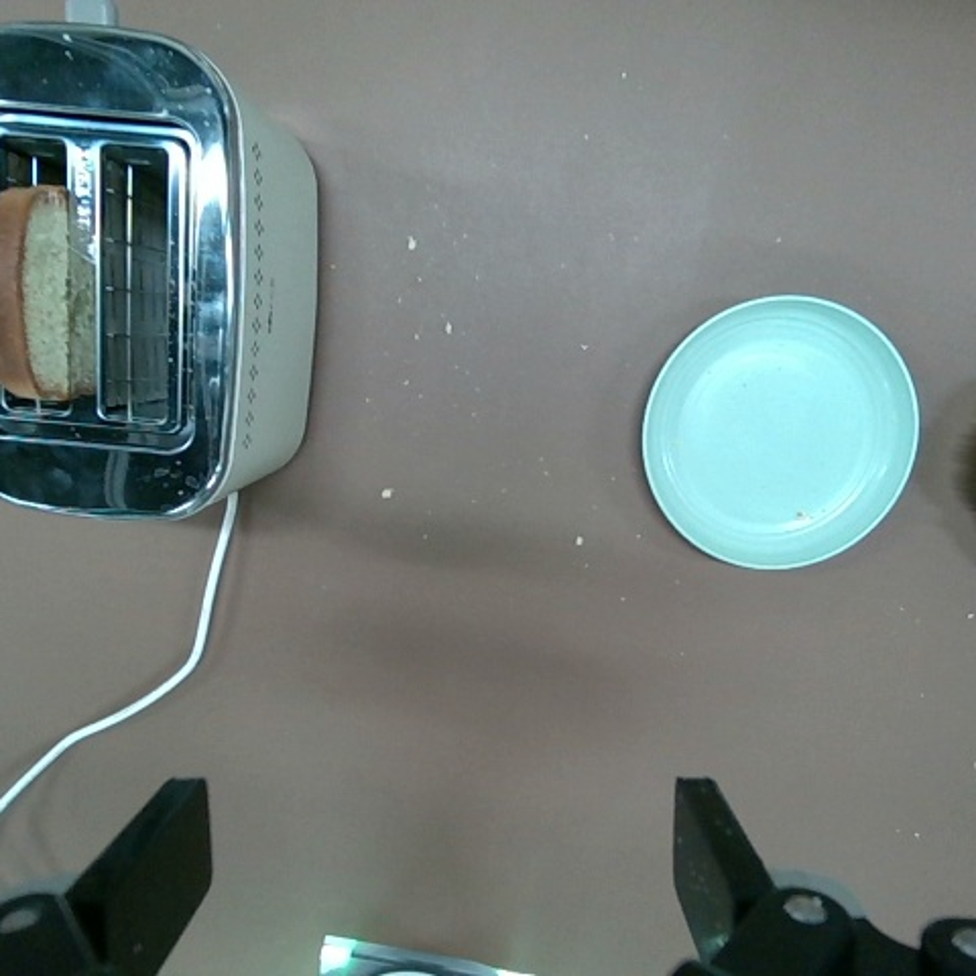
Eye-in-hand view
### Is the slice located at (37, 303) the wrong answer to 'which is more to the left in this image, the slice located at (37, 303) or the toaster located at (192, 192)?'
no

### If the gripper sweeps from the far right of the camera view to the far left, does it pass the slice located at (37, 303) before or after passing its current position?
after

